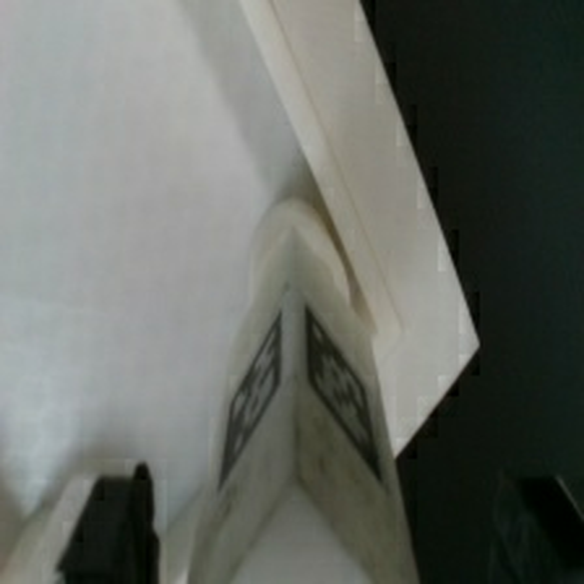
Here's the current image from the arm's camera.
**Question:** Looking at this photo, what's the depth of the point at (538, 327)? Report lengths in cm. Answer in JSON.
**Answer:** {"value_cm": 17.8}

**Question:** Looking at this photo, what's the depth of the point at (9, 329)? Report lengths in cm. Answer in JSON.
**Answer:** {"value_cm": 14.9}

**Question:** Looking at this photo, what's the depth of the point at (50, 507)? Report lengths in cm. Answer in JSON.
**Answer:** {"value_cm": 14.1}

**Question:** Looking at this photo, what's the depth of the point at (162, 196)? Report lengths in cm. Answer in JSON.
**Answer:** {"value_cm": 14.7}

